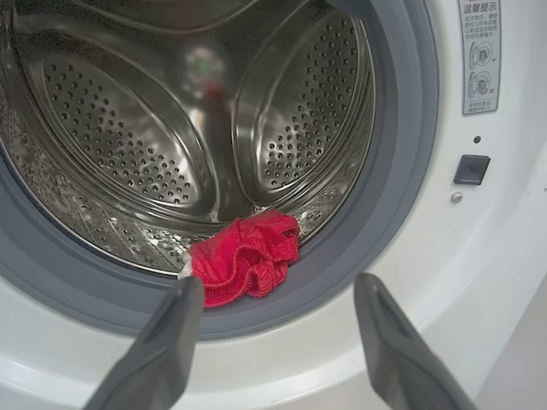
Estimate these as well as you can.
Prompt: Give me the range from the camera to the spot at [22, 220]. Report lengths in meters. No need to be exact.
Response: I'd say 0.29m.

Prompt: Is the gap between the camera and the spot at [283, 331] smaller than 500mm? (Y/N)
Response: Y

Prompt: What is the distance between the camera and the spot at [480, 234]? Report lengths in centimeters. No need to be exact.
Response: Looks like 29cm.

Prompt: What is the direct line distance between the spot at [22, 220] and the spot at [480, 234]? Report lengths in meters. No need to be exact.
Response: The distance is about 0.34m.

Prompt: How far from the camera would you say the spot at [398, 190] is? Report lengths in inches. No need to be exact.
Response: Depth: 11in.

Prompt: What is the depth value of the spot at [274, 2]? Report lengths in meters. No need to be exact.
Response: 0.49m or so.

